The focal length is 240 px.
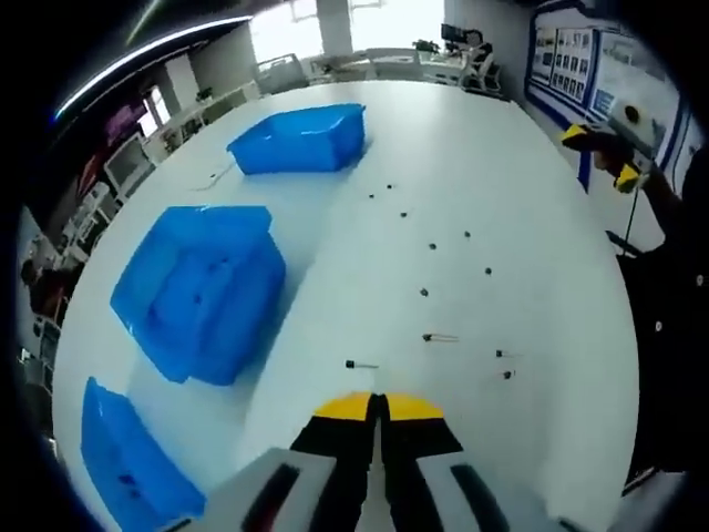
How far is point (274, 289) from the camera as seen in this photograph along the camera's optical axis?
159 millimetres

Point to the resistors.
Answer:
(438, 337)

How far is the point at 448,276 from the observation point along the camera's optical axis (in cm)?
16.2

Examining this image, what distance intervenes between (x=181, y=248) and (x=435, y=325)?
0.867ft

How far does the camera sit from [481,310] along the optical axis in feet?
0.48

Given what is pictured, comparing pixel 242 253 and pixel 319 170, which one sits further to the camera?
pixel 319 170

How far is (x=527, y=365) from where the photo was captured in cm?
12.4

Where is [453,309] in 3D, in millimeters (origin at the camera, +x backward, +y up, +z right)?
(-149, -14, 55)

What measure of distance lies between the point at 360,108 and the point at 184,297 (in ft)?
0.98

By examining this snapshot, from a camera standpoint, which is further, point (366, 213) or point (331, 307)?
point (366, 213)

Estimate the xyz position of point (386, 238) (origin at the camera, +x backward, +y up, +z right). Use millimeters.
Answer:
(-183, 39, 11)

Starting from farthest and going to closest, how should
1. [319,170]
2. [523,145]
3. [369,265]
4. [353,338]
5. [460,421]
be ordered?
[523,145], [319,170], [369,265], [353,338], [460,421]

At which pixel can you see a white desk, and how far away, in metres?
(532, 200), 0.204 metres

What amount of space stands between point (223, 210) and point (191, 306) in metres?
0.09

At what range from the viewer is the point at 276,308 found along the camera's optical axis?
0.16 metres

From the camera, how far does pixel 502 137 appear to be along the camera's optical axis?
29.1 cm

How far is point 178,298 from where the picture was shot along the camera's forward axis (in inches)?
6.57

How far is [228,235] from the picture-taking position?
164 mm

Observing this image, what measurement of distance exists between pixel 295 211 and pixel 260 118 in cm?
49.2
